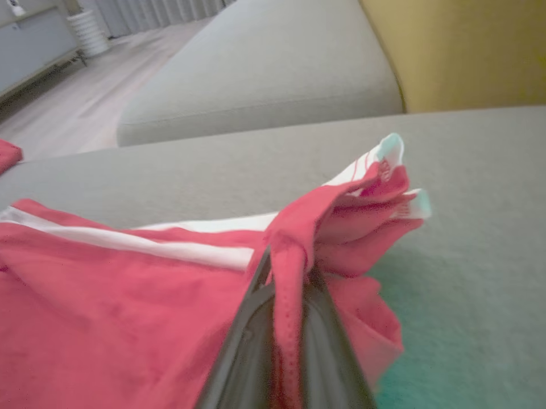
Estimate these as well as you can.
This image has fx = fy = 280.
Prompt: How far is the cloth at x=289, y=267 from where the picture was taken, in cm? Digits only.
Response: 7.8

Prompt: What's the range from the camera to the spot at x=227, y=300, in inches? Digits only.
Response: 5.6

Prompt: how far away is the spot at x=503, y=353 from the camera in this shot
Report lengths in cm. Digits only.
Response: 12.0

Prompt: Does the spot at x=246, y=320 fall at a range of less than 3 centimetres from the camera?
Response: No

